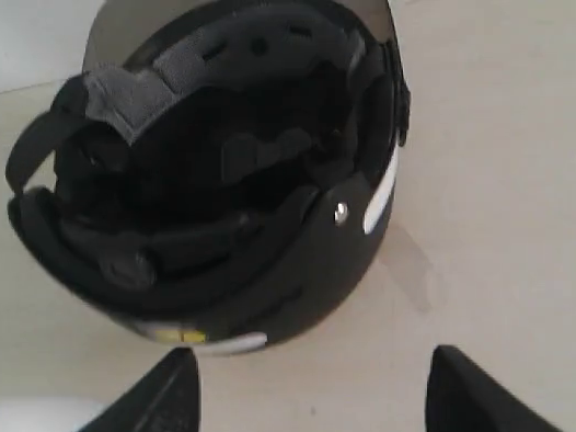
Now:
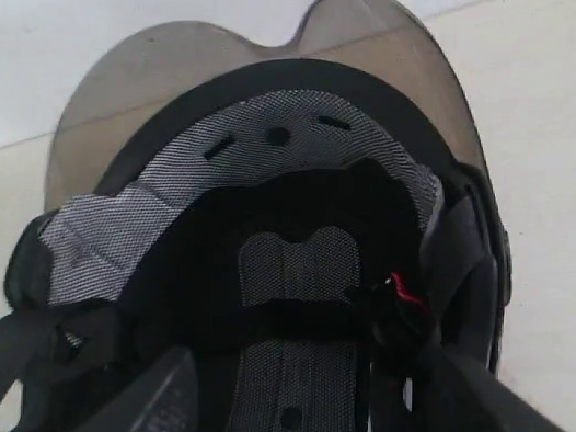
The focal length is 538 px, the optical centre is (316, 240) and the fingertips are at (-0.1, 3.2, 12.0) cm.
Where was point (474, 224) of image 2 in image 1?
[382, 60]
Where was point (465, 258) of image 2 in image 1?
[372, 73]
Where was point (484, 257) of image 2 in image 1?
[384, 74]
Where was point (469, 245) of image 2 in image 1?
[376, 68]
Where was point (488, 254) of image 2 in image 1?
[388, 75]
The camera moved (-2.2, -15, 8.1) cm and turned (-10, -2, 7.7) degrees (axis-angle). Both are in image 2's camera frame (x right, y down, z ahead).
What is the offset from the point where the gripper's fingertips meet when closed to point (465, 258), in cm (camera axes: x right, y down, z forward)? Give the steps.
Same point in image 1: (372, 73)
Lens distortion: small
Corrected for the turn = (372, 73) rotated by (10, 2, -7.7) degrees = (365, -46)
Shift in y = -46 - 258 = -304 px
Pixels from centre = -46 - 240 = -286 px
Depth = (focal length * move down - pixels from centre * move ahead) / shift = (538 * (-15) - (-286) * 8.1) / (-304) = (-8070 - (-2316.6)) / (-304) = -5753.4 / (-304) = 18.9 cm
Right of the camera = (x - centre x) * depth / focal length = (465 - 316) * 18.9 / 538 = 5.2 cm
Down from the camera = (y - centre y) * depth / focal length = (258 - 240) * 18.9 / 538 = 0.6 cm
From the fingertips = (right, down, depth) - fingertips = (5.2, 0.6, 18.9) - (-0.1, 3.2, 12.0) = (5.3, -2.6, 6.9) cm
Is that point where the fingertips would close? no
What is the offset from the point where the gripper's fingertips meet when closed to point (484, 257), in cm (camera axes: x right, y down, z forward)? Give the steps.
Same point in image 1: (384, 74)
Lens distortion: small
Corrected for the turn = (384, 74) rotated by (10, 2, -7.7) degrees = (378, -47)
Shift in y = -47 - 257 = -304 px
Pixels from centre = -47 - 240 = -287 px
Depth = (focal length * move down - pixels from centre * move ahead) / shift = (538 * (-15) - (-287) * 8.1) / (-304) = (-8070 - (-2324.7)) / (-304) = -5745.3 / (-304) = 18.9 cm
Right of the camera = (x - centre x) * depth / focal length = (484 - 316) * 18.9 / 538 = 5.9 cm
Down from the camera = (y - centre y) * depth / focal length = (257 - 240) * 18.9 / 538 = 0.6 cm
From the fingertips = (right, down, depth) - fingertips = (5.9, 0.6, 18.9) - (-0.1, 3.2, 12.0) = (6.0, -2.6, 6.9) cm
Is that point where the fingertips would close? no
